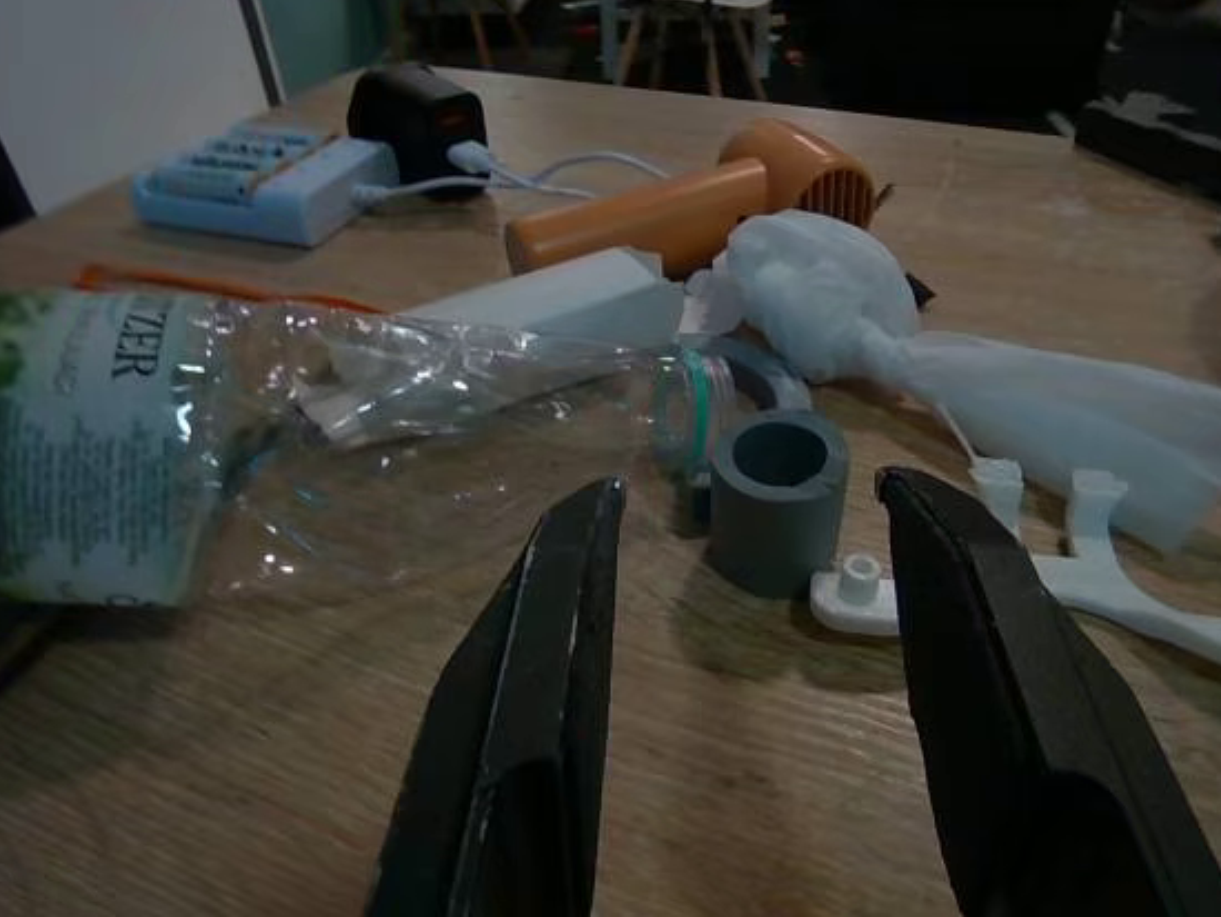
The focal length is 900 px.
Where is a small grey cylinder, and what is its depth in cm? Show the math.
Pixel: (780, 467)
Endpoints: (775, 598), (780, 411)
Span in pixels = sqrt((780 - 775)^2 + (598 - 411)^2) = 187 px
Real span: about 3.9 cm
Distance from the camera = focal length * real span / span in pixels = 900 * 3.9 / 187 = 18.8 cm
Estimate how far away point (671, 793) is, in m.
0.154
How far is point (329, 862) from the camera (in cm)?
14.4
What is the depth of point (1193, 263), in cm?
32.5
